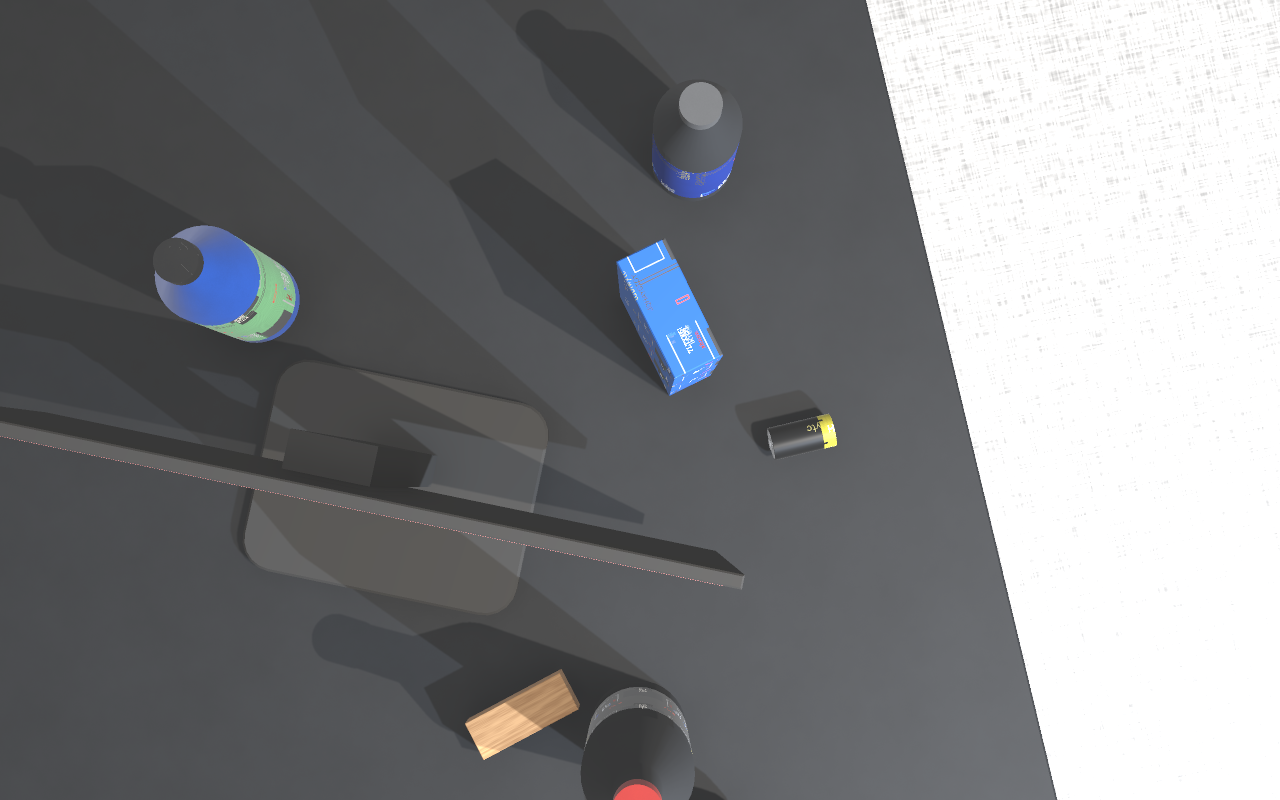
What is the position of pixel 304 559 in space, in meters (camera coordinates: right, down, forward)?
(-0.263, 0.125, 1.189)

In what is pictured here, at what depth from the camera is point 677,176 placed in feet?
3.72

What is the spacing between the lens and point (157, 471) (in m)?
1.20

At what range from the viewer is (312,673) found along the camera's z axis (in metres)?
1.19

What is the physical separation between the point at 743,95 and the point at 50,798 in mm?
781

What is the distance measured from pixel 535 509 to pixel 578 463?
0.164 feet

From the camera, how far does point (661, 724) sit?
1003 mm

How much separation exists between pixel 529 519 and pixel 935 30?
3.726ft

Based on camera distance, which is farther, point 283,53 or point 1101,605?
point 1101,605

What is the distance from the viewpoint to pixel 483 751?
116.2cm

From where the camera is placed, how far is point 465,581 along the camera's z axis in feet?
3.90

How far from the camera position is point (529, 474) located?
3.912ft

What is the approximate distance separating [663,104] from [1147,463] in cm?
100.9

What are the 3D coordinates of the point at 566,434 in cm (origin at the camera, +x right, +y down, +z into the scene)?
(-5.8, 2.7, 120.4)

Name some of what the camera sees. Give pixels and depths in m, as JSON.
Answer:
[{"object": "battery", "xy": [801, 436], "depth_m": 1.178}, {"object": "monitor", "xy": [379, 480], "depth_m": 0.952}]

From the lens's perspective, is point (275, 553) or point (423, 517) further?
point (275, 553)

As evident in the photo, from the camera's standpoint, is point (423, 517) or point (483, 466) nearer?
point (423, 517)

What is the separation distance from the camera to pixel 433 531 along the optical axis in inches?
46.85
